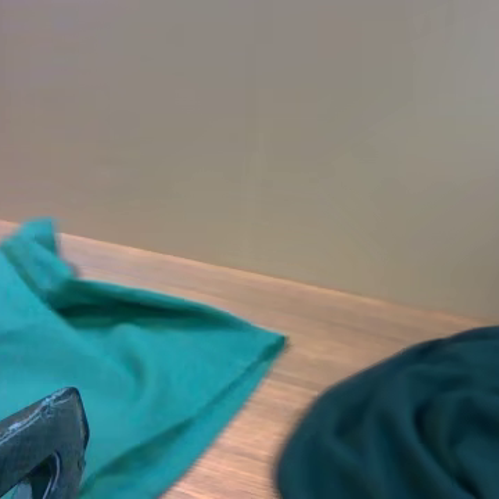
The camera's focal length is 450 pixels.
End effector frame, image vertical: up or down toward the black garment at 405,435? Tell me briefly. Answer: Should be down.
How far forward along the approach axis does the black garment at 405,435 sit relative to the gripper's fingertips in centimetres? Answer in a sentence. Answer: It's 14.0 cm.
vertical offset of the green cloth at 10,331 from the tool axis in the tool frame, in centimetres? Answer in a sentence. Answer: Move the gripper 15.9 cm down.
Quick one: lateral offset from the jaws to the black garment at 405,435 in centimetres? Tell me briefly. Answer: Looks like 5.9 cm right.
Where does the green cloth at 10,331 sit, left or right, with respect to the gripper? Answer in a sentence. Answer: It's left for the green cloth at 10,331.
